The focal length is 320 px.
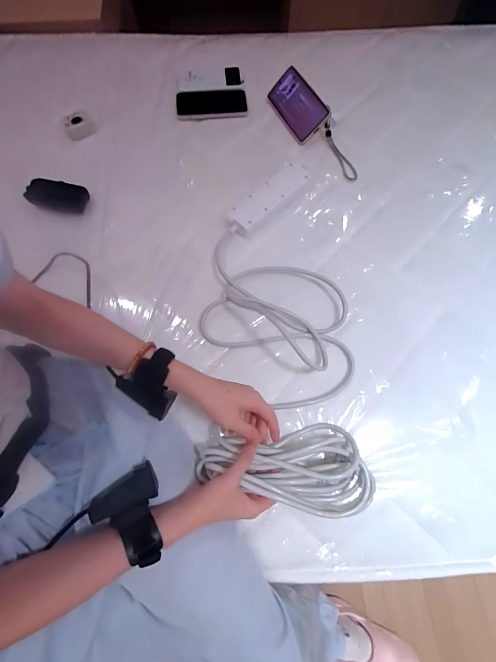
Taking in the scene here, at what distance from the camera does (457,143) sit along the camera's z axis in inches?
25.85

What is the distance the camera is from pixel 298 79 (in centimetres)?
67.2

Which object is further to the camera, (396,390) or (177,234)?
(177,234)

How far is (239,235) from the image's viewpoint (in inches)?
22.41

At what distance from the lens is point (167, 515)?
36.0 cm

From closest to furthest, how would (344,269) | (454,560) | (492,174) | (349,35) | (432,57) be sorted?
(454,560) → (344,269) → (492,174) → (432,57) → (349,35)

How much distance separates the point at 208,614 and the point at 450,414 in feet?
1.382

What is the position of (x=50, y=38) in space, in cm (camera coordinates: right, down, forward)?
(-54.9, -81.2, 87.5)

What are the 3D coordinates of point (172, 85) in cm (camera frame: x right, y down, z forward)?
(-17.3, -56.4, 72.6)

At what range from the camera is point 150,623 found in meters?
0.377

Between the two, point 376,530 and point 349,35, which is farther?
point 349,35

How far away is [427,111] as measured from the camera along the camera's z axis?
702 mm

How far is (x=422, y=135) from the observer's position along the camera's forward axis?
0.681 m

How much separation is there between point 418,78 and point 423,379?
2.368 feet

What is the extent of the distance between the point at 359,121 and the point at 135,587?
918 mm

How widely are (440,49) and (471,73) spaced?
0.383 ft

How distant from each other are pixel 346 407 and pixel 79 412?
0.362 metres

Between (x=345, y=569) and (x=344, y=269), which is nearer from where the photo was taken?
(x=345, y=569)

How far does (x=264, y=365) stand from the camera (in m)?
0.486

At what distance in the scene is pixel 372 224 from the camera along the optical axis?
602 mm

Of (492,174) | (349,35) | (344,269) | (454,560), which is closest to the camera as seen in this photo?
(454,560)

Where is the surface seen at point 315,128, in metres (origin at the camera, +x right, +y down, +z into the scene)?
(0.141, -0.418, 0.652)

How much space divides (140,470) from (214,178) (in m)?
0.542
